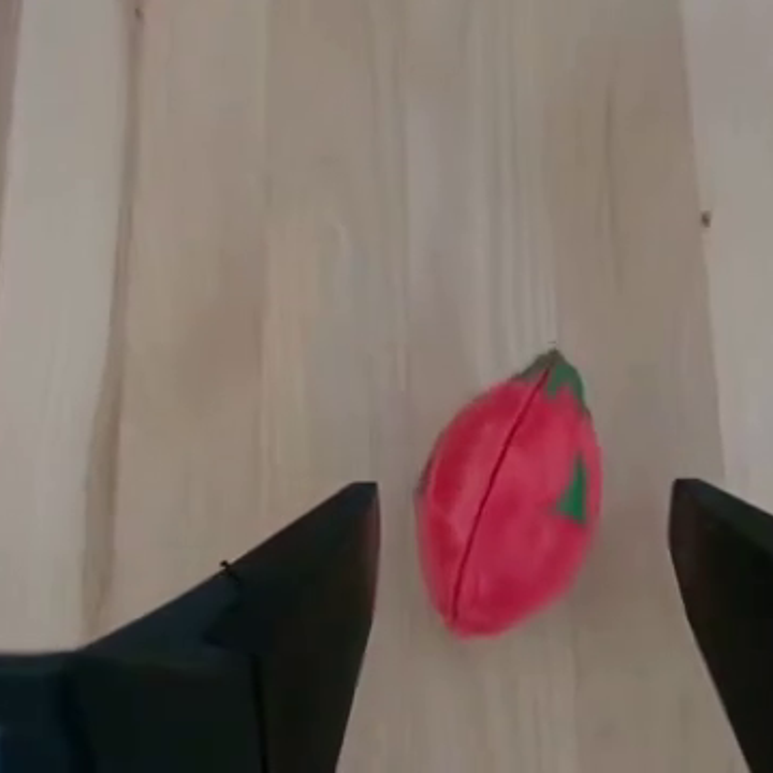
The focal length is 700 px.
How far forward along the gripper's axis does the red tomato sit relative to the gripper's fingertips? Something like 50 millimeters.
